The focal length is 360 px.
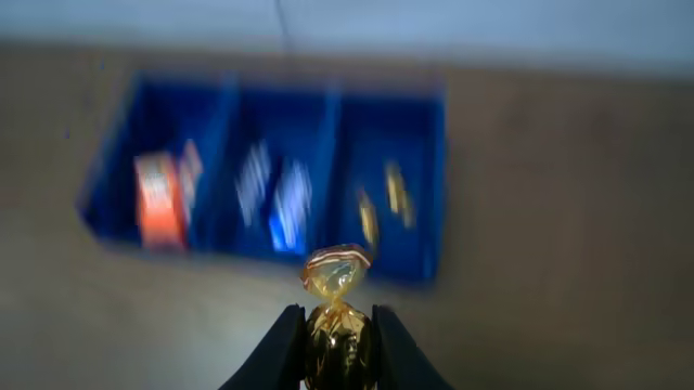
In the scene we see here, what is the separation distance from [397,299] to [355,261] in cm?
24.4

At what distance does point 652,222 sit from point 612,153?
0.262ft

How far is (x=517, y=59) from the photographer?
0.41 meters

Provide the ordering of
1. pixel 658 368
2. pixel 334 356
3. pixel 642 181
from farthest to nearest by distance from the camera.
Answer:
pixel 642 181
pixel 658 368
pixel 334 356

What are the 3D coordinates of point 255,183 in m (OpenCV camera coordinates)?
(-0.088, -0.015, 0.350)

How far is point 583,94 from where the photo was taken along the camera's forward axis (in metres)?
0.41

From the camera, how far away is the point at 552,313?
318 millimetres

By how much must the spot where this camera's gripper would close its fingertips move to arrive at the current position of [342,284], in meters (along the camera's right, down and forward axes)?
(-0.001, -0.006, 0.000)

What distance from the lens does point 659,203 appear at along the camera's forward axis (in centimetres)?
35.3

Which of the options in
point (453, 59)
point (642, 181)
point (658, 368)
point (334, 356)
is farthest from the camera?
point (453, 59)

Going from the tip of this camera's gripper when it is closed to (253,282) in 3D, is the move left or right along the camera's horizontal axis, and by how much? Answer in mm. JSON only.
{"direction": "left", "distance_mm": 89}

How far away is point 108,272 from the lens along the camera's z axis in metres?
0.35

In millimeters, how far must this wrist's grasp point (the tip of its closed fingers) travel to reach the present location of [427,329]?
246

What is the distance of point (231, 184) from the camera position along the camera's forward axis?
0.34 metres

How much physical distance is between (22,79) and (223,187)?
36.3 cm

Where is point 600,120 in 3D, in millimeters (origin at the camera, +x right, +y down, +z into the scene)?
(283, -86, 392)

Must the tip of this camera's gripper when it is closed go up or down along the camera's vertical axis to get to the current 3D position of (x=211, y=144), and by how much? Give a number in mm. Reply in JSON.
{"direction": "up", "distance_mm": 77}

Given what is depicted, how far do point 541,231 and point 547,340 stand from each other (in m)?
0.10

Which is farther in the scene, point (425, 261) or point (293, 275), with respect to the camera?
point (293, 275)

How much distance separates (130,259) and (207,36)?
293 mm

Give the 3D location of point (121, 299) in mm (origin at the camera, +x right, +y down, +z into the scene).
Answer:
(-215, 98, 340)

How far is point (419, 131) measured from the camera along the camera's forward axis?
14.80 inches

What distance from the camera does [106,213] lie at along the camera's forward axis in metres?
0.31

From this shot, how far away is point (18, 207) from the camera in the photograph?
38.4cm

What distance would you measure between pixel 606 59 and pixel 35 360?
65.9cm

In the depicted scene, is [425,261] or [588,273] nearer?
[425,261]
